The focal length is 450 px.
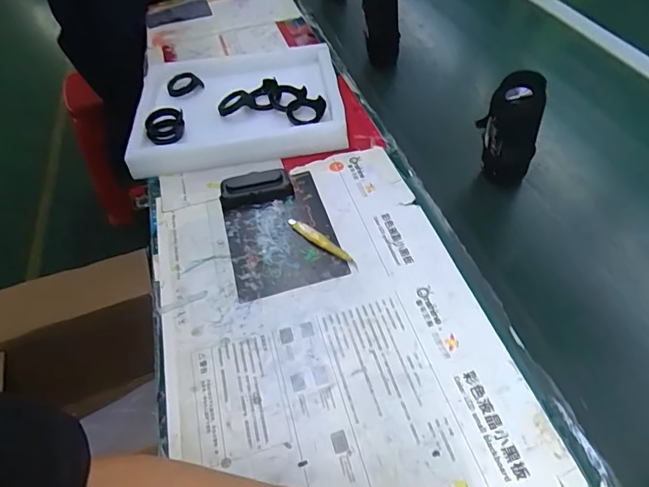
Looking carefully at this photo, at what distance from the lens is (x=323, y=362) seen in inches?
19.87

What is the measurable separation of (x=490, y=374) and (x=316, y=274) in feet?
0.784

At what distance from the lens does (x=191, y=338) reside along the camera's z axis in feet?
1.765

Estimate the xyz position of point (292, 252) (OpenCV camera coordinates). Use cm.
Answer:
(-4.3, 1.3, 61.6)

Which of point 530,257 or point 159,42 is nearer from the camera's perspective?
point 530,257

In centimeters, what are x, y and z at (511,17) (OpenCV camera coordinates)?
(47.6, -57.7, 115.6)

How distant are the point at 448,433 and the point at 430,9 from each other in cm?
93.0

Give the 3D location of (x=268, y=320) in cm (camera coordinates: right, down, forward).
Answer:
(-6.7, 9.3, 54.4)

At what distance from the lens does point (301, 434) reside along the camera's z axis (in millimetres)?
455

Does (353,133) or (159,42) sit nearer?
(353,133)

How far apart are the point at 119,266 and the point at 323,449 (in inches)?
35.98

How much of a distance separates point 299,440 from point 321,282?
198 millimetres

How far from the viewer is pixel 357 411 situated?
1.520 ft

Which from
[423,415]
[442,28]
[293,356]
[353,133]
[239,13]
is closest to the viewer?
[423,415]

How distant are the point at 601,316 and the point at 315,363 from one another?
33.4 centimetres

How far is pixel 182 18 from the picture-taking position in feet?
3.946

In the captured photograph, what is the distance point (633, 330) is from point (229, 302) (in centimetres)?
47.0

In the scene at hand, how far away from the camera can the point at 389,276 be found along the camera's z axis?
1.876 ft

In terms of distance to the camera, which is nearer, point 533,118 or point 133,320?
point 533,118

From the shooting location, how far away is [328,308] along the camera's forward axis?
54.7cm

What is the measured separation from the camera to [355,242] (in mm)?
618

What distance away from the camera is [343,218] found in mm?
650

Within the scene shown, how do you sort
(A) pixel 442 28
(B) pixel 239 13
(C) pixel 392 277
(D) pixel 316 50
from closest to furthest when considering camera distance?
(C) pixel 392 277 < (D) pixel 316 50 < (A) pixel 442 28 < (B) pixel 239 13
